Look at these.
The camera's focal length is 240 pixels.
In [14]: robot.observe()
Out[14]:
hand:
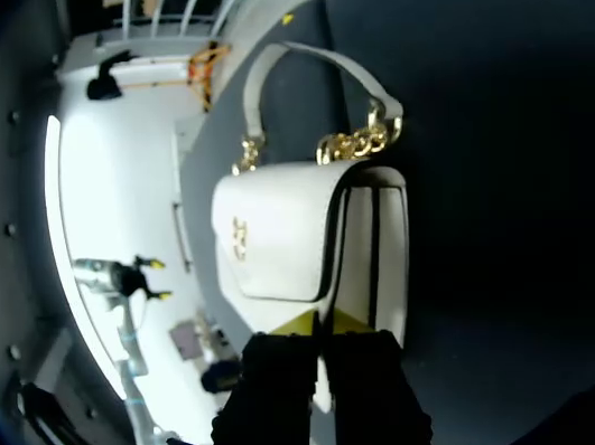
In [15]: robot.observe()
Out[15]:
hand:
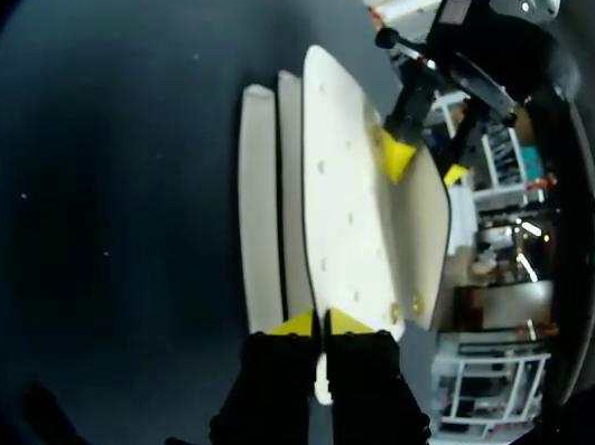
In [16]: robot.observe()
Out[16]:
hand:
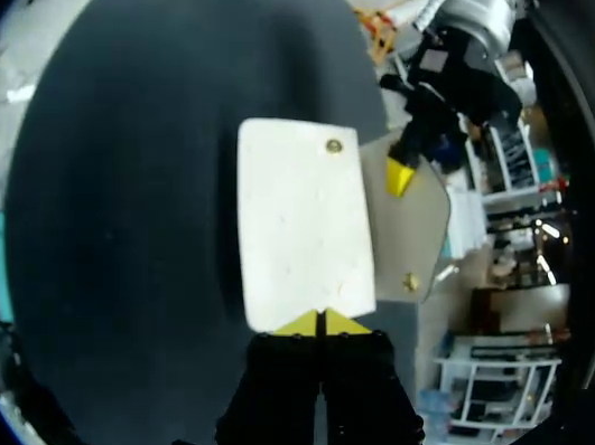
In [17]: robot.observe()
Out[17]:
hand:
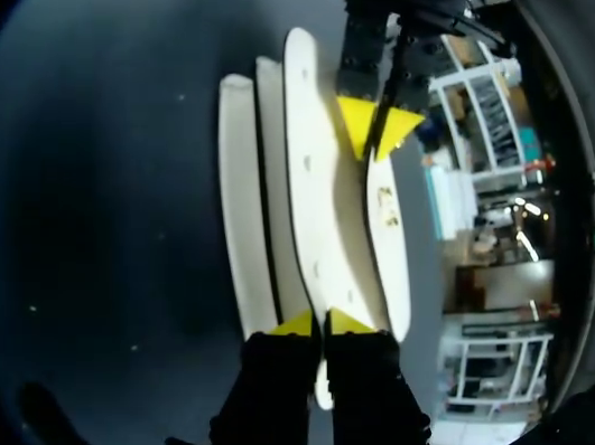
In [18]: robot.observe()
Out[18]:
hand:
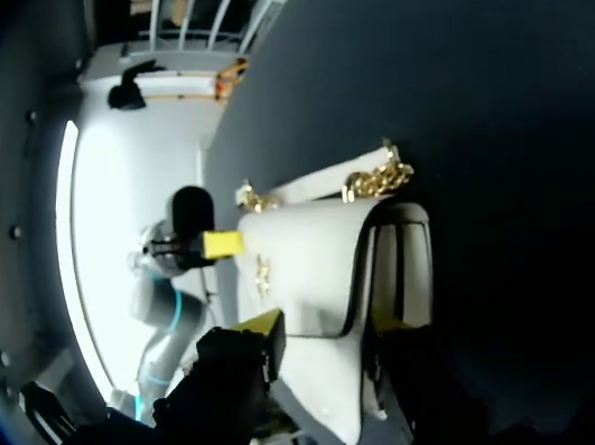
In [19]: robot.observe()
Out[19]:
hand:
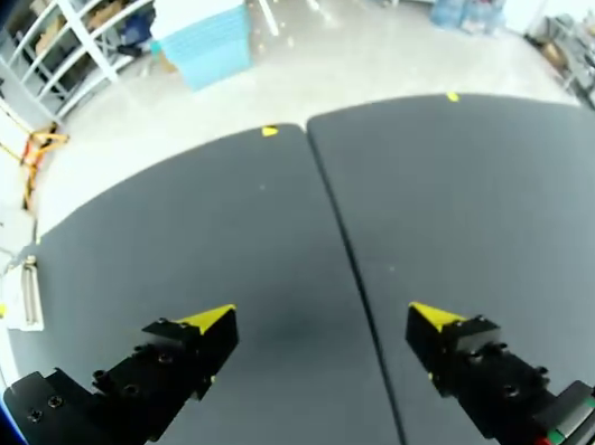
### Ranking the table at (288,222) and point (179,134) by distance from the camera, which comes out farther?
Point (179,134).

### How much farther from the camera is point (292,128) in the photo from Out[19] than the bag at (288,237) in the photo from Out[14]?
14.4cm.

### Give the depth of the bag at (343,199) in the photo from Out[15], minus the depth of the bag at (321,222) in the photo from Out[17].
2.2cm.

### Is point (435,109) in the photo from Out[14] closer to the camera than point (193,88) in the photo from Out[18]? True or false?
True.

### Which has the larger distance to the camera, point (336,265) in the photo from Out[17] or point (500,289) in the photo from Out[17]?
Point (500,289) in the photo from Out[17].

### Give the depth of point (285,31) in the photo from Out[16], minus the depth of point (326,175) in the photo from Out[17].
22.3cm.

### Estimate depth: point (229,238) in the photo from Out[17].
About 12.8cm.

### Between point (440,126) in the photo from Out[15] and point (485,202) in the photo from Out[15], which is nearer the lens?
Point (485,202) in the photo from Out[15].

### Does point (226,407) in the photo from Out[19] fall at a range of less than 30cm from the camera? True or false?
True.

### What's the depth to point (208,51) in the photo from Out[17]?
About 12.6cm.

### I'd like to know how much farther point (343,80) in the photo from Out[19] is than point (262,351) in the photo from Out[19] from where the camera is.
About 109.6cm.

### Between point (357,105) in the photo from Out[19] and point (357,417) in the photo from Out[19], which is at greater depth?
Point (357,105) in the photo from Out[19].

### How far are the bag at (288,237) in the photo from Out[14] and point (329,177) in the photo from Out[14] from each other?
About 3.6cm.

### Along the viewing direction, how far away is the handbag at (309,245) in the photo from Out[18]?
About 10.6cm.

